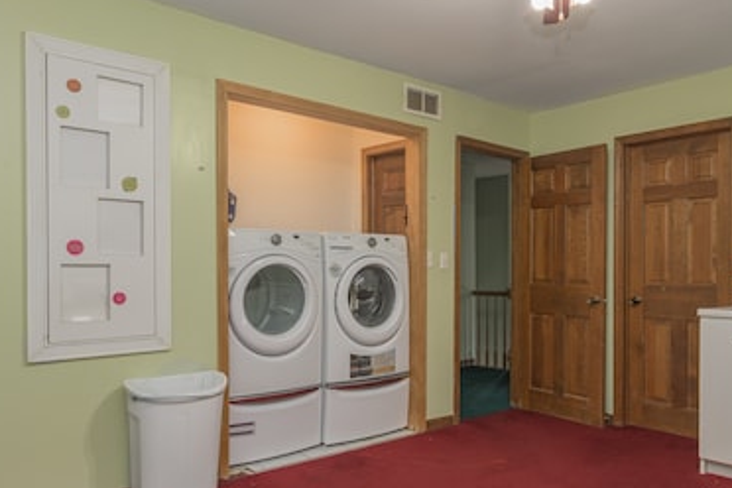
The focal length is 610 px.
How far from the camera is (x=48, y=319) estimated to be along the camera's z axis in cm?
248

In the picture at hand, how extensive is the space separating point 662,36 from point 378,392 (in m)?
2.48

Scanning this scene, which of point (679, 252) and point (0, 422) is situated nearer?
point (0, 422)

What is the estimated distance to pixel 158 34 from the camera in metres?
2.88

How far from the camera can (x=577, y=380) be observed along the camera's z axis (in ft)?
13.7

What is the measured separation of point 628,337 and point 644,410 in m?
0.48

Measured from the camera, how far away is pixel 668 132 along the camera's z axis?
12.6 ft

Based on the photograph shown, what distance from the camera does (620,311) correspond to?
158 inches

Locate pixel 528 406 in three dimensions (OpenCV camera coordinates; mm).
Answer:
(1216, 1221, 4468)

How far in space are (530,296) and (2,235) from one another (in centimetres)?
341

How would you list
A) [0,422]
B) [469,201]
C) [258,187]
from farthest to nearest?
[469,201] → [258,187] → [0,422]

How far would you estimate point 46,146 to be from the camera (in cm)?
252

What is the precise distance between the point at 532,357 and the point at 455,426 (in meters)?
0.88

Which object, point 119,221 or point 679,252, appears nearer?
point 119,221

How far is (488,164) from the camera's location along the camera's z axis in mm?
6417

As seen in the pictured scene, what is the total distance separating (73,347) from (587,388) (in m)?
3.19

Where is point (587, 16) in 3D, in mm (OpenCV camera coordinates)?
(1049, -1067, 2925)

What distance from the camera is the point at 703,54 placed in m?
3.38

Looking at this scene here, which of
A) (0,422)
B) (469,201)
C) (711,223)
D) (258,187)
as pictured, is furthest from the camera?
(469,201)

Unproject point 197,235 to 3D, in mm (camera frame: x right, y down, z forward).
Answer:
(-802, -35, 2947)

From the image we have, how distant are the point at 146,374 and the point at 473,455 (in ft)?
5.91

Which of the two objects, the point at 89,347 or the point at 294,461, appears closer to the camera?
the point at 89,347

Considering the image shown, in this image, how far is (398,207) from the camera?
4.59 meters
